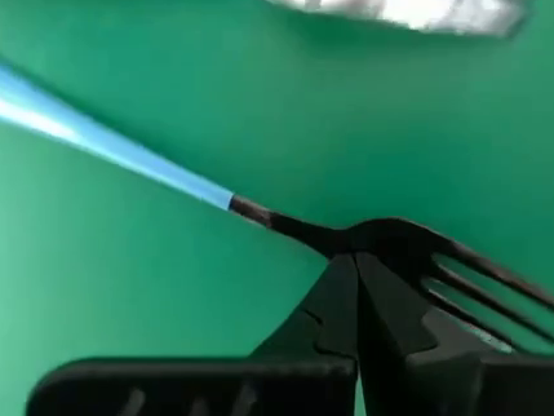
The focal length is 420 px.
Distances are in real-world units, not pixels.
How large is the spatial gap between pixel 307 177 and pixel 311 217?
10 mm

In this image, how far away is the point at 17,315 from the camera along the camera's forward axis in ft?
0.430

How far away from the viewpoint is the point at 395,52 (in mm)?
93

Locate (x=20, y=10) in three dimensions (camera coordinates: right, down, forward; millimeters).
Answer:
(-66, -51, 112)

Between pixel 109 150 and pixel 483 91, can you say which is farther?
pixel 109 150

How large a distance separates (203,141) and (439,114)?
0.057 meters

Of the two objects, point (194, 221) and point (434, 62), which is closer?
point (434, 62)

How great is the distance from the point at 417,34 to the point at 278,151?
0.137 ft

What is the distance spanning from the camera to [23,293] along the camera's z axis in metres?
0.129

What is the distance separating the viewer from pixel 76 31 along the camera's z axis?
10.9 centimetres

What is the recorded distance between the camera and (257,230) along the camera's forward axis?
11.0cm

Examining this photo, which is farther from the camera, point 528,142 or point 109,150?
point 109,150

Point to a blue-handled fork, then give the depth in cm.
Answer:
[85, 142], 11.4 cm

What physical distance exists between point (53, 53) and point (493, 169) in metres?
0.114

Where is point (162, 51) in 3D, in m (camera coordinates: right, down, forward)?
(-0.028, -0.039, 0.105)

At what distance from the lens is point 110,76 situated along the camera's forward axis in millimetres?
109

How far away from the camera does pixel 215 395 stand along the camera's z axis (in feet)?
0.115

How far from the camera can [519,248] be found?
0.312 feet
